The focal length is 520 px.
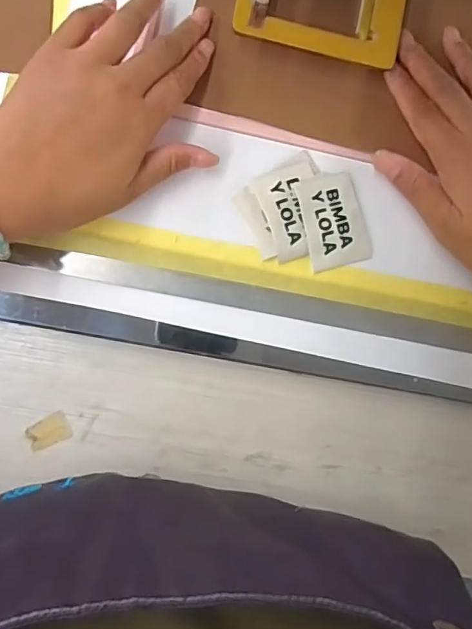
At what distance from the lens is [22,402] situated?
0.323 meters

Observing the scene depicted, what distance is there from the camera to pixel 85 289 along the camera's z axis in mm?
312

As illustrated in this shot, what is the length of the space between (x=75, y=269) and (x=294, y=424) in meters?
0.169

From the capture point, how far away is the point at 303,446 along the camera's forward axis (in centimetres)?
34.4

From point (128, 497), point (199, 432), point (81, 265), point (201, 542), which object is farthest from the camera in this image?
point (199, 432)

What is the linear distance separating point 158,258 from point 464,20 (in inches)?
10.33

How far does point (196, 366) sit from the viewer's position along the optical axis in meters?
0.339

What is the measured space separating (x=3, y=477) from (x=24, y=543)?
0.388 feet

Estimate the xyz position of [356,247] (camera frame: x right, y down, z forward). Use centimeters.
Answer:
(7.7, -4.3, 32.9)

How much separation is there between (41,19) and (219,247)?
0.179 m

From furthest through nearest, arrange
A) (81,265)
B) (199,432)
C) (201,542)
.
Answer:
(199,432), (81,265), (201,542)

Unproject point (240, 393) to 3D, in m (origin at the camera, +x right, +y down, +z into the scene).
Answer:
(0.003, 0.051, 0.340)

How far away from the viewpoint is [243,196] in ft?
1.058

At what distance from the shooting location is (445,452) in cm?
35.5

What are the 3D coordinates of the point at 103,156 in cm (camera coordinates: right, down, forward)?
(-7.1, -8.4, 27.1)

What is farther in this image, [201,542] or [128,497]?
[128,497]

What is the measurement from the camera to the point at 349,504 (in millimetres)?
345

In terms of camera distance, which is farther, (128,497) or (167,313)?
(167,313)

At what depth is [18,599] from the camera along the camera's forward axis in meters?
0.186

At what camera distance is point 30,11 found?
1.009ft

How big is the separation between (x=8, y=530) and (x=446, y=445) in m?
0.270

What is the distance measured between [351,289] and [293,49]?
6.28 inches

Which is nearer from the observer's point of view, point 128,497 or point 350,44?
point 128,497
